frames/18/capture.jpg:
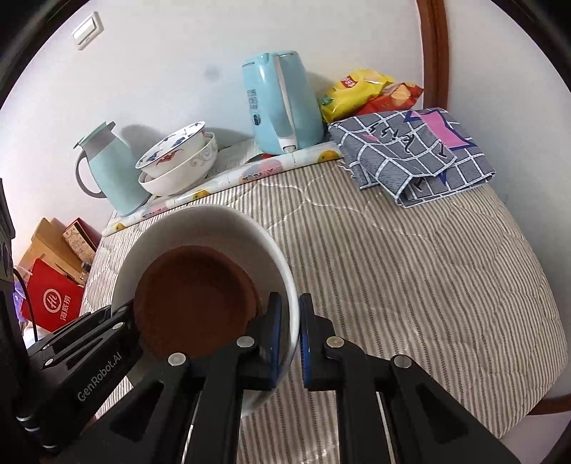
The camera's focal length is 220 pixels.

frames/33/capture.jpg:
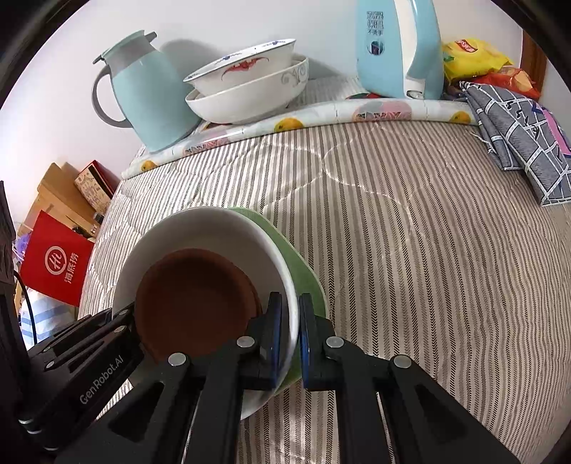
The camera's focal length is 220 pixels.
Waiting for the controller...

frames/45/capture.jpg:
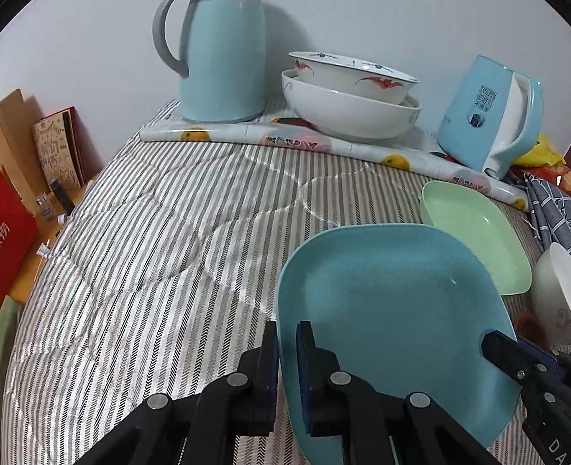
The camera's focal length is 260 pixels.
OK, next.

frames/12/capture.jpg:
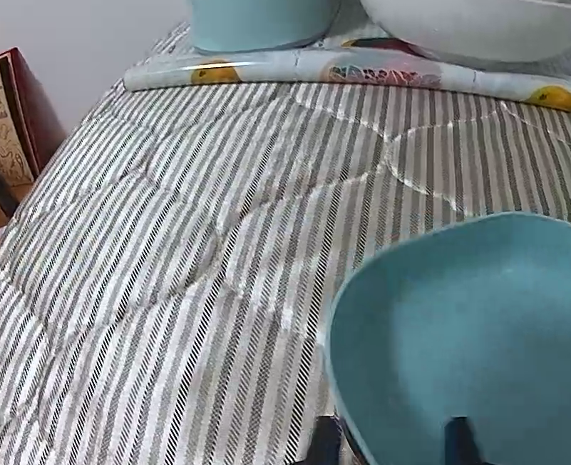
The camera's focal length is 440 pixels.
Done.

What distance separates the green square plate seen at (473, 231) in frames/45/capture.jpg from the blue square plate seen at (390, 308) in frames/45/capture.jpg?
approx. 19.8 centimeters
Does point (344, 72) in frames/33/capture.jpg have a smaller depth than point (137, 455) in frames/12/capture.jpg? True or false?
false
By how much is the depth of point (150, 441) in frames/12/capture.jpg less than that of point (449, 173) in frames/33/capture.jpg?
3.0 centimeters
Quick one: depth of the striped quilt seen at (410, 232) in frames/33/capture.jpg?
approx. 16.9 centimeters
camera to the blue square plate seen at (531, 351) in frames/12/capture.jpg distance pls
approx. 14.2 centimeters
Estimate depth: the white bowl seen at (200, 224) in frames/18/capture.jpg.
approx. 13.0 centimeters
